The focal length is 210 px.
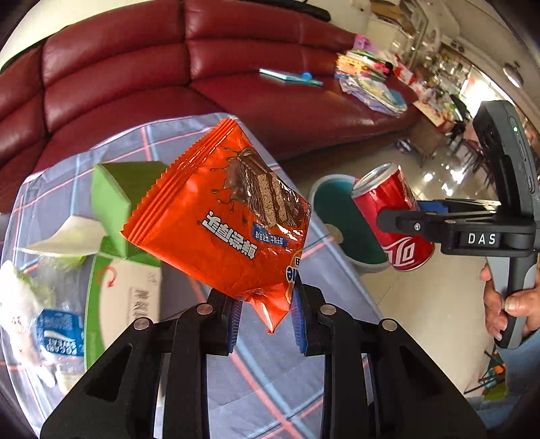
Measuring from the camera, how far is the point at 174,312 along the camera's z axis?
19.3 centimetres

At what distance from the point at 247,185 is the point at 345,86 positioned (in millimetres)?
1260

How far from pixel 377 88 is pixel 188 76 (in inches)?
38.92

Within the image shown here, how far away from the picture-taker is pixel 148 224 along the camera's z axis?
6.2 centimetres

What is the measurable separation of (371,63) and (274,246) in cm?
163.6

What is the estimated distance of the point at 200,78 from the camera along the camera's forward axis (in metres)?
0.781

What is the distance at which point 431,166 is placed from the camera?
1.641 m

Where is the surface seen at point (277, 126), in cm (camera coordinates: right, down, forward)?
(4.1, -28.7, 59.5)

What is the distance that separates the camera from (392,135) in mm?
1191

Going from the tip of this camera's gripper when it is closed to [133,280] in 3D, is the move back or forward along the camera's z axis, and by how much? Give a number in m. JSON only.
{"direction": "forward", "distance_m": 0.033}

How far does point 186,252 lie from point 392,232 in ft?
0.493

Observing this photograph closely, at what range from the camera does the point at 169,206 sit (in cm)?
6.7

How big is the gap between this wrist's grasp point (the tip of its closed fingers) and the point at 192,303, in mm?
119

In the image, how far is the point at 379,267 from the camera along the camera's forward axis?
1.073 feet

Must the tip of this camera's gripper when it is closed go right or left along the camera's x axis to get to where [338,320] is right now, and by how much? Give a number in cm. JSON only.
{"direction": "right", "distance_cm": 2.8}

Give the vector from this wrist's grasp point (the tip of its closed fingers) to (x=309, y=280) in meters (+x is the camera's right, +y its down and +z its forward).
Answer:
(0.055, 0.038, 0.109)

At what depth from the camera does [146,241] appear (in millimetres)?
61

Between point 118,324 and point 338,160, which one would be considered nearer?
point 118,324

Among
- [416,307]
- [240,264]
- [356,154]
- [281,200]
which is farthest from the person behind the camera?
[356,154]

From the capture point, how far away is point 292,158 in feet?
2.295

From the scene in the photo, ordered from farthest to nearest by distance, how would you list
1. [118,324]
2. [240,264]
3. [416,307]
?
[416,307] → [118,324] → [240,264]

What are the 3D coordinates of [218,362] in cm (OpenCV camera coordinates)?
(-4.6, 14.4, 17.0)

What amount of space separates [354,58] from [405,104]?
52.2 centimetres

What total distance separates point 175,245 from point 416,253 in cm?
18.6

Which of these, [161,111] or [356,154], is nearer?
[161,111]

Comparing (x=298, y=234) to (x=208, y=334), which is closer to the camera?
(x=208, y=334)

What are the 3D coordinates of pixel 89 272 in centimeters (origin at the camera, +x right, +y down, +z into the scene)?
(-22.1, 6.6, 18.9)
